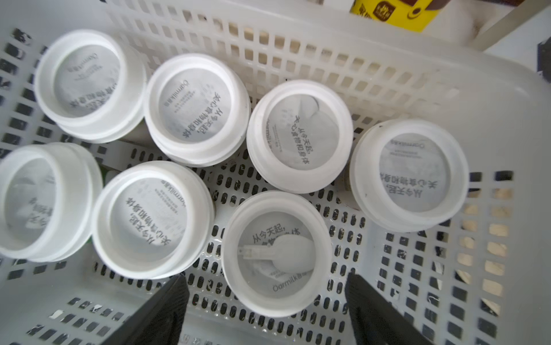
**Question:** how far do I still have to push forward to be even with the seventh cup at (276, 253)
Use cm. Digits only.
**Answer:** 2.7

